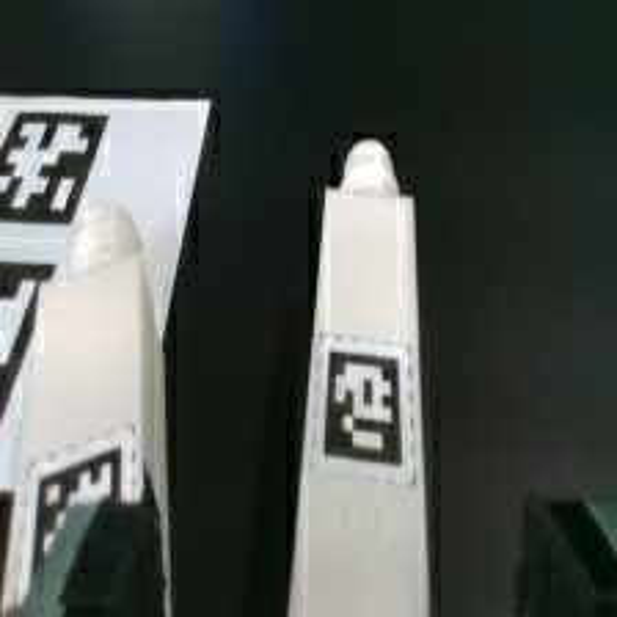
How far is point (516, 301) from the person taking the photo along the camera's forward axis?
0.173 m

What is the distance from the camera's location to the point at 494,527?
0.445 ft

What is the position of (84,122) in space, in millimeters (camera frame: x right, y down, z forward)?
(-117, -52, 223)

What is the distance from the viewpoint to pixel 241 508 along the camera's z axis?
0.453ft

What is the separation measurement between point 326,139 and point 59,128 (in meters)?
0.135

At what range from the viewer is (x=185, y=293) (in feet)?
0.576

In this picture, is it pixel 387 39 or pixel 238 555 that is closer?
pixel 238 555

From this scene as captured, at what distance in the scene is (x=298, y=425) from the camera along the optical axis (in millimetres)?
151

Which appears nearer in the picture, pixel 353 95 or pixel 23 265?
pixel 23 265

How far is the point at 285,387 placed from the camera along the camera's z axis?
0.515ft

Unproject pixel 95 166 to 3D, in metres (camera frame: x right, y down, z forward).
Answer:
(-0.104, -0.037, 0.208)

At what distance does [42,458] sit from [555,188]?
0.684 ft

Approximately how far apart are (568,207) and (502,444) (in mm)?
87

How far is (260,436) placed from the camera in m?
0.149

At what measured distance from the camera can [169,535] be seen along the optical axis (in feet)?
0.441

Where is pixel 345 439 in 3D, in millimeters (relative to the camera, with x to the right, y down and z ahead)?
(9, 20, 113)

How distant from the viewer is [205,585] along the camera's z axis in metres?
0.128

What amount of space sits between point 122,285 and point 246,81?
0.410 feet

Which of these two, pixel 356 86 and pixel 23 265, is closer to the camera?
pixel 23 265

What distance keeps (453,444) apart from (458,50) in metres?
0.155

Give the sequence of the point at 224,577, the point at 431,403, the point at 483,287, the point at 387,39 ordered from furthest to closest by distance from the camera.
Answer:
the point at 387,39
the point at 483,287
the point at 431,403
the point at 224,577

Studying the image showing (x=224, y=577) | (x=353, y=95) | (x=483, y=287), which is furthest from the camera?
(x=353, y=95)

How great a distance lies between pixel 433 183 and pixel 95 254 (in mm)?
143
